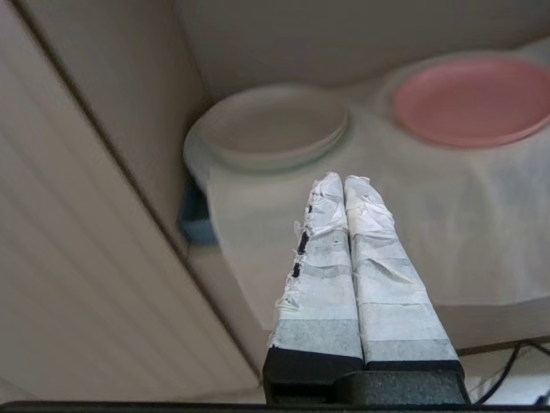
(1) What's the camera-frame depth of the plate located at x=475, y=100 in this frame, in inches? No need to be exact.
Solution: about 19 inches
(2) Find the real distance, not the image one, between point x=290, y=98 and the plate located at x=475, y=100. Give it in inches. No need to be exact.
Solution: about 10 inches
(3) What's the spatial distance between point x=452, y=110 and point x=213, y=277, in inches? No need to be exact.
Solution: about 15 inches
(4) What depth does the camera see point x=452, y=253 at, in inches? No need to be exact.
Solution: about 18 inches
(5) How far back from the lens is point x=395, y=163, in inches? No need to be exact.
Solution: about 17 inches
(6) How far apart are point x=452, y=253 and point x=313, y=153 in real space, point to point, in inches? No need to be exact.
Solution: about 8 inches
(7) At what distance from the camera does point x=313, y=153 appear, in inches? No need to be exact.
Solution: about 18 inches
